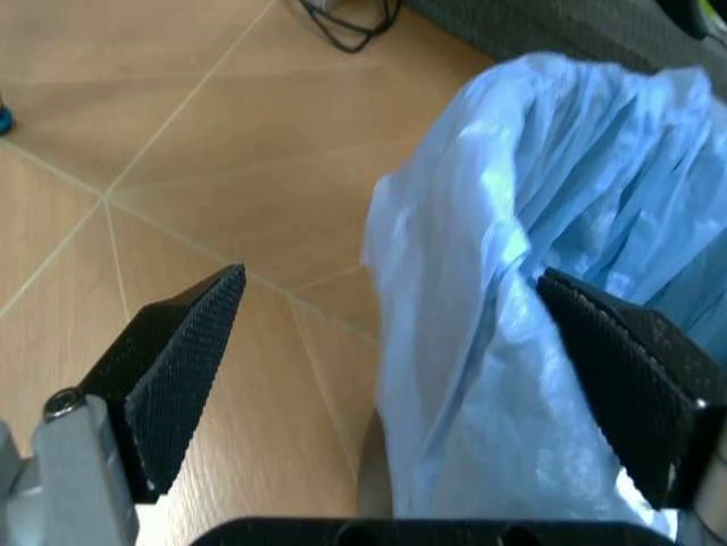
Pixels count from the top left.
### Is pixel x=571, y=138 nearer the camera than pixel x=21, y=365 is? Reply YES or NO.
YES.

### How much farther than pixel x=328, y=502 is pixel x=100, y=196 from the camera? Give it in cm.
6.1 cm.

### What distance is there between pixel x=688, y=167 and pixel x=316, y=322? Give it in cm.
28.1 cm.

